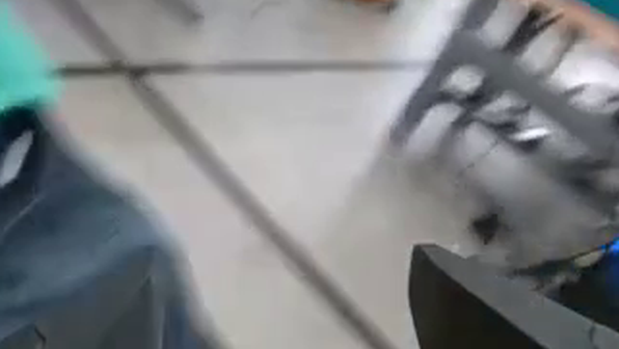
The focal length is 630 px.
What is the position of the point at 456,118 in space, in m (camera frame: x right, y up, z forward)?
(0.655, 0.257, 2.965)

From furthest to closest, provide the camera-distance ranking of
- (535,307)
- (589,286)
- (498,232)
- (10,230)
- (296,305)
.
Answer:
(498,232)
(589,286)
(296,305)
(10,230)
(535,307)

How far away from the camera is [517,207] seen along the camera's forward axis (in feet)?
8.612

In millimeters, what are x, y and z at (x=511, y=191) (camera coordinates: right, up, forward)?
(820, -70, 2709)

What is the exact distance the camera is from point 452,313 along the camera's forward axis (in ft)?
0.302

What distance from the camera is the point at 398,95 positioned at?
3.242m

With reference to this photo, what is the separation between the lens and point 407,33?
4.109 metres

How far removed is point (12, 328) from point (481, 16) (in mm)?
2517

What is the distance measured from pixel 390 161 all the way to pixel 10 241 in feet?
7.742

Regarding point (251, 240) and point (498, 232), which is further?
point (498, 232)

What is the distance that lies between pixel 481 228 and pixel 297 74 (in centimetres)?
106.2

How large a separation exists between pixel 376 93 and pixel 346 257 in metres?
1.329

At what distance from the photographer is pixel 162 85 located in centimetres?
230.6

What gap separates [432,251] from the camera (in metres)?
0.101

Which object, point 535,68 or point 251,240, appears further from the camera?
point 535,68

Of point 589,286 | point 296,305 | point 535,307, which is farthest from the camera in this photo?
point 589,286

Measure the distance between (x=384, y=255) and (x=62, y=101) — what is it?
3.819 ft

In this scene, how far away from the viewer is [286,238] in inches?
75.54

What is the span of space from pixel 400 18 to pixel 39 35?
8.907 feet

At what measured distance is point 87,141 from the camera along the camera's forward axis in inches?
72.76

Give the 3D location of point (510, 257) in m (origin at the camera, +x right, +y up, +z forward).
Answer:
(0.718, -0.301, 2.397)

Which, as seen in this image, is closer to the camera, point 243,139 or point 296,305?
point 296,305

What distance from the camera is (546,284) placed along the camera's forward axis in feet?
7.422
